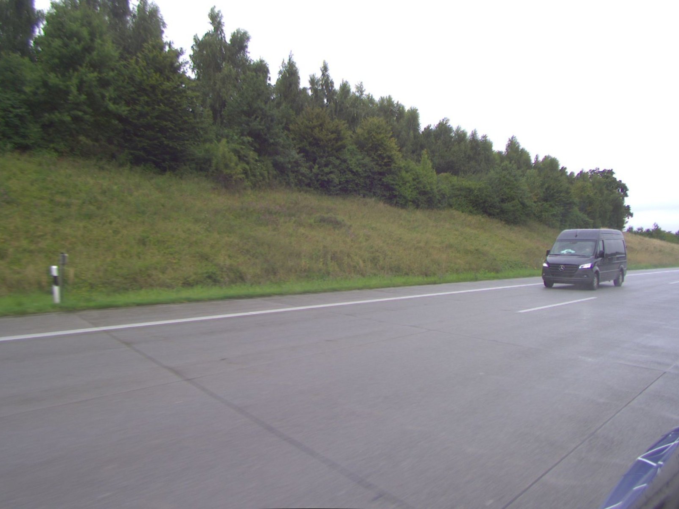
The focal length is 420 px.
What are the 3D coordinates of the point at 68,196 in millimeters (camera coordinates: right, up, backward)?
(-12107, 2483, -18024)

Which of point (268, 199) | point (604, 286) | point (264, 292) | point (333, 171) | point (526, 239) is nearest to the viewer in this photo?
point (264, 292)

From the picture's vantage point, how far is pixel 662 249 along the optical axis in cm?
7887

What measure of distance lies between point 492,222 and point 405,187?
1354 cm

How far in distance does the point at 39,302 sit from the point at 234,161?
1868cm

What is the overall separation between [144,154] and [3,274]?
46.6ft

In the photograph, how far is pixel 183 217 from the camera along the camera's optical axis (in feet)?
68.0

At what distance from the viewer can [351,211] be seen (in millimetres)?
32258

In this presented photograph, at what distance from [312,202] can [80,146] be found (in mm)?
14636

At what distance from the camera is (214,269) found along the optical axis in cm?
1614

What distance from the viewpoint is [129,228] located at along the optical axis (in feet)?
56.4

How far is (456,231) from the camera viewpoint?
37.2 m

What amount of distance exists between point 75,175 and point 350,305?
15.9 m

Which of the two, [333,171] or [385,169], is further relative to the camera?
[385,169]

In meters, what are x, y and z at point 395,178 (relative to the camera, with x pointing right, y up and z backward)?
(5.21, 6.94, -40.23)

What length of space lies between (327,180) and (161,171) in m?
13.8

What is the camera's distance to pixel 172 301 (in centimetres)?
1132

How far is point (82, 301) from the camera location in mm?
10226

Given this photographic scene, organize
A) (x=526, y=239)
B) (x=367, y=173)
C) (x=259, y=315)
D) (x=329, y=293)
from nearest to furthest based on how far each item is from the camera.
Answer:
1. (x=259, y=315)
2. (x=329, y=293)
3. (x=367, y=173)
4. (x=526, y=239)

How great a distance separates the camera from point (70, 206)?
1712 cm

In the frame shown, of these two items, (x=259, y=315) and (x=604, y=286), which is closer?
(x=259, y=315)

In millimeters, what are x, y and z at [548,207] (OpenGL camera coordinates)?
(29625, 6413, -61798)

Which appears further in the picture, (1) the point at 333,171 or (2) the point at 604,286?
(1) the point at 333,171
